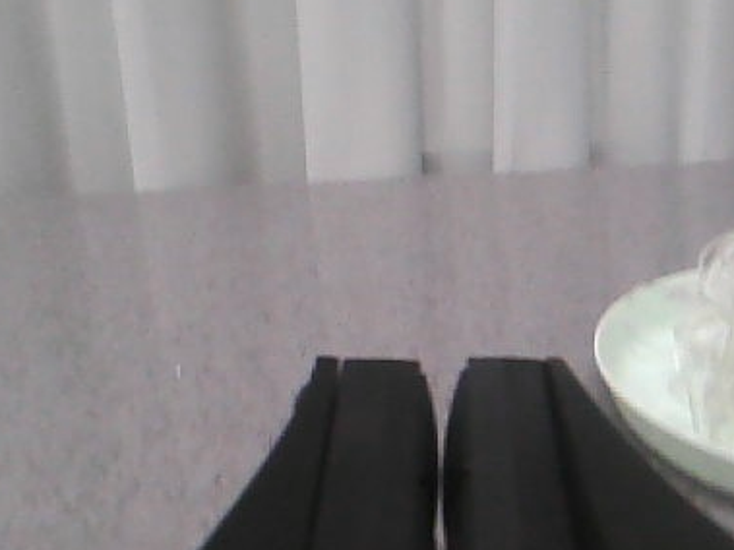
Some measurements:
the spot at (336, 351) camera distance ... 43.7 cm.
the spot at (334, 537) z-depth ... 8.3 cm.
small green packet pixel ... Not found.
